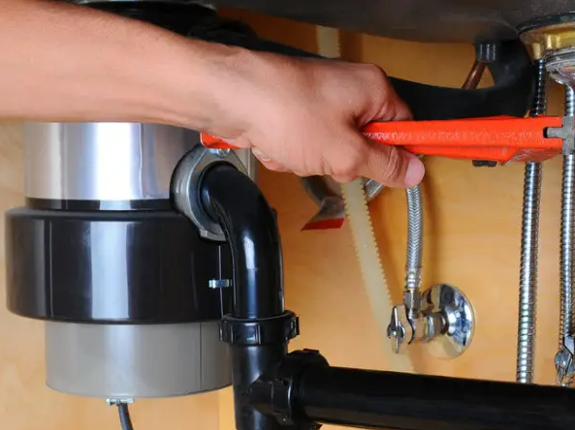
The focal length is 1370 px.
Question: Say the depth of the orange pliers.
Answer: 30.6 in

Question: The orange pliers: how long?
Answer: 8.3 in

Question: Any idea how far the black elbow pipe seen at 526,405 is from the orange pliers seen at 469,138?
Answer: 6.2 in

